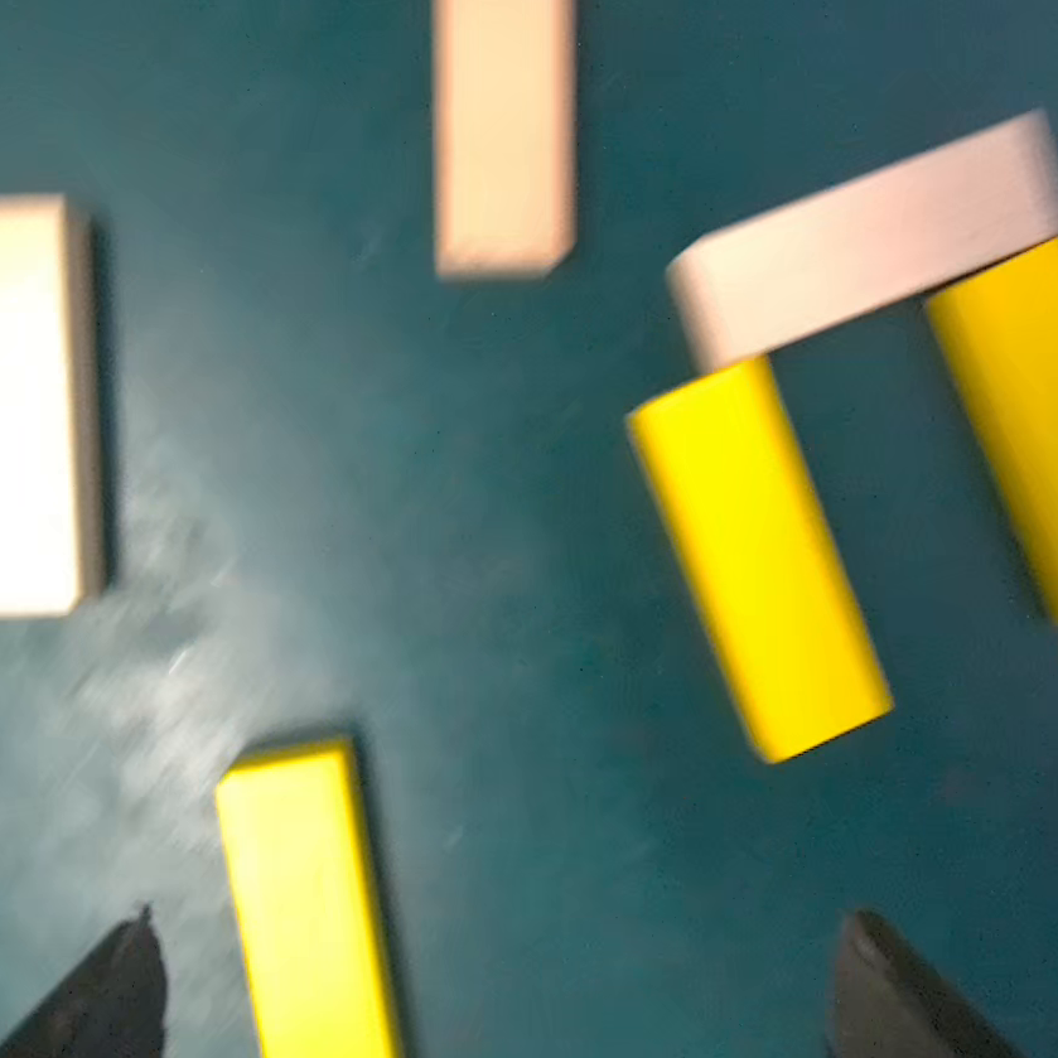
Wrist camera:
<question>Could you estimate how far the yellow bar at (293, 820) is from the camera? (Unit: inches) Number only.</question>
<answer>8.2</answer>
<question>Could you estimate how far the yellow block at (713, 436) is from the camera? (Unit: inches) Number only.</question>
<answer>8.3</answer>
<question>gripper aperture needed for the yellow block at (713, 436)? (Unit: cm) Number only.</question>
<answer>3.7</answer>
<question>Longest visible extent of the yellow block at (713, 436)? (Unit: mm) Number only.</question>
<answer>90</answer>
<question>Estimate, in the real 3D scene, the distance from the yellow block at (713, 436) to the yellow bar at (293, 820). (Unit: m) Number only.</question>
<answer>0.136</answer>
